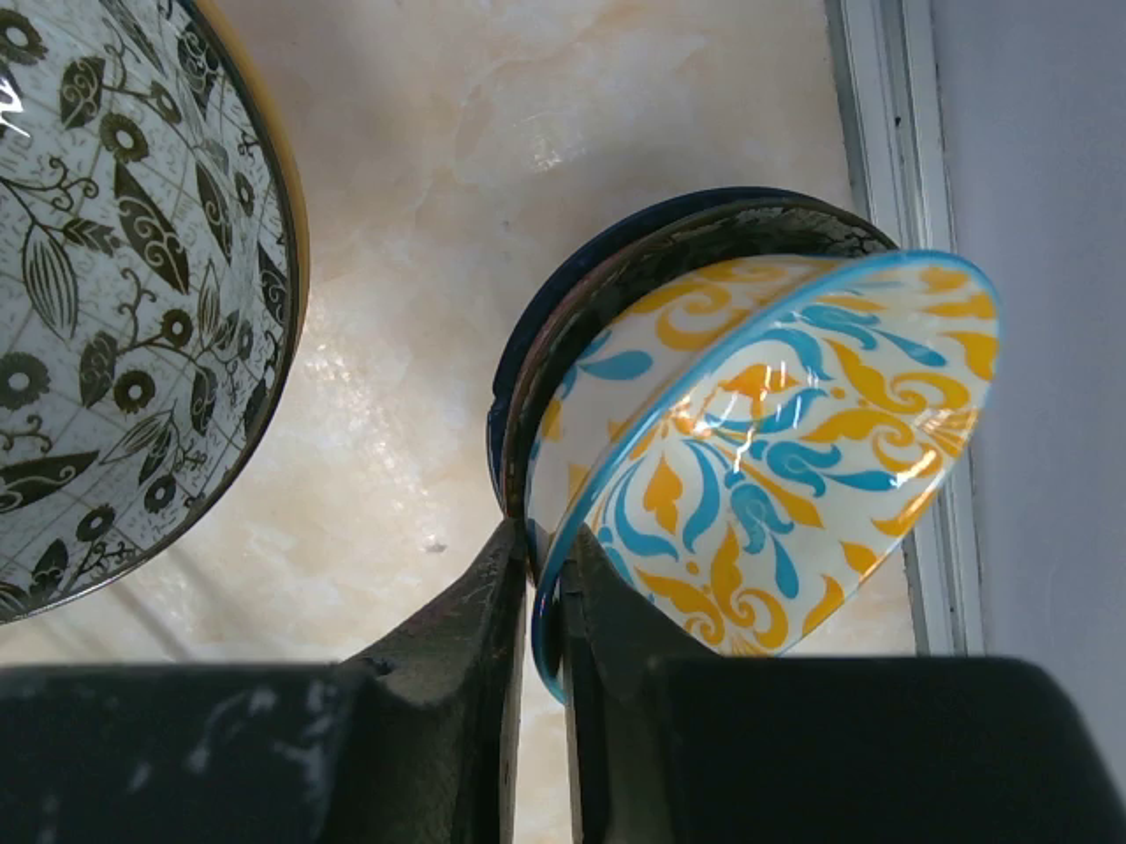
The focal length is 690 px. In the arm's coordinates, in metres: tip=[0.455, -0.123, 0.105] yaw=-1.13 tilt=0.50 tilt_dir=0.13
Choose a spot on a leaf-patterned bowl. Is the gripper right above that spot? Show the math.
Leaf-patterned bowl: pixel (752, 435)
Spot straight below the gripper: (507, 392)
Gap right in the picture ~ 0.058 m
Gap up in the picture ~ 0.006 m (measured in the arm's xy plane; from this camera angle, the point appears below the landing spot)
Picture right, in the arm's axes = (cos(yaw), sin(yaw)) = (cos(-1.13), sin(-1.13)) = (0.427, -0.904)
Picture up, in the arm's axes = (-sin(yaw), cos(yaw)) = (0.904, 0.427)
Move = gap right * picture right + gap up * picture up = 0.058 * (0.427, -0.904) + 0.006 * (0.904, 0.427) = (0.030, -0.050) m
Goal = tip + move = (0.455, -0.123) + (0.030, -0.050) = (0.485, -0.173) m
Length of the move = sqrt(0.030**2 + (-0.050)**2) = 0.058 m
Lined up (within 0.02 m)? 0.058 >= 0.02, so no
